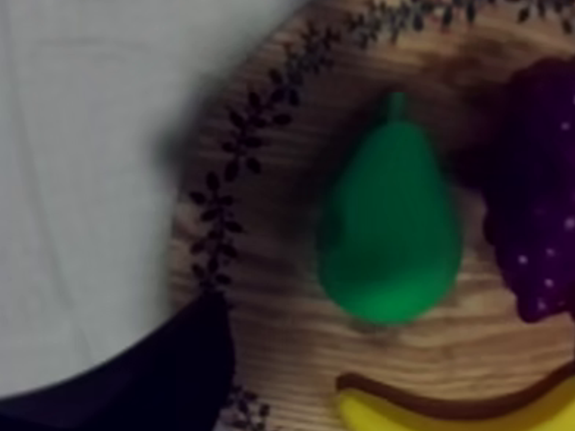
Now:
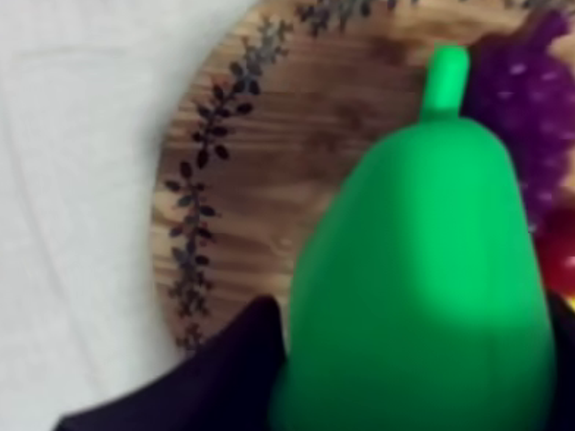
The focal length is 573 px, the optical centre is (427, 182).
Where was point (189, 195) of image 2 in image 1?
[215, 209]
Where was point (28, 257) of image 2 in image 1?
[35, 261]
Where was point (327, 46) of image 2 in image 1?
[376, 59]
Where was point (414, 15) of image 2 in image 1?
[469, 33]
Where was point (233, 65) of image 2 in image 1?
[273, 72]
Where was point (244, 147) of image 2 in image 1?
[278, 161]
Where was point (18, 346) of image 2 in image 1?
[18, 354]
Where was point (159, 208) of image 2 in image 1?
[180, 220]
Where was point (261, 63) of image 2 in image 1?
[303, 72]
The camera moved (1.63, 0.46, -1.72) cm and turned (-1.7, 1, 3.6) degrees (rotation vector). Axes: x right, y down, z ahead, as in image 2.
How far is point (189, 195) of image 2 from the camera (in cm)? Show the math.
Same point in image 1: (215, 209)
Lens distortion: too large to triangulate
Depth ≈ 25.2 cm
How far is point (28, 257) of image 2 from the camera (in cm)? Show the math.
Same point in image 1: (35, 261)
Lens distortion: too large to triangulate
Depth ≈ 24.1 cm
